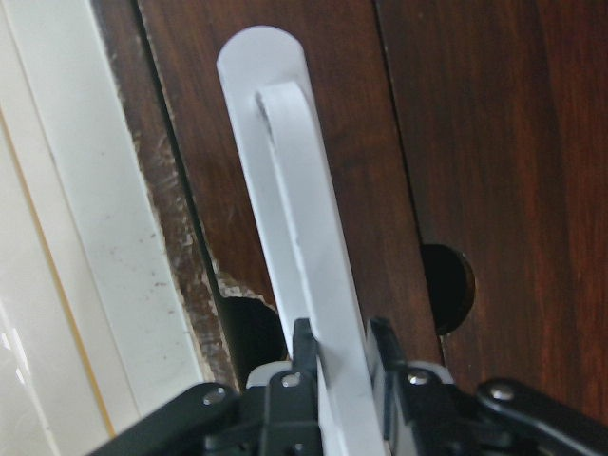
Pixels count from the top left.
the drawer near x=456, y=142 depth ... 17 centimetres.
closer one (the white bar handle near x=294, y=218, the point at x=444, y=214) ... The white bar handle near x=294, y=218.
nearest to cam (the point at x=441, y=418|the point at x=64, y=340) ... The point at x=441, y=418.
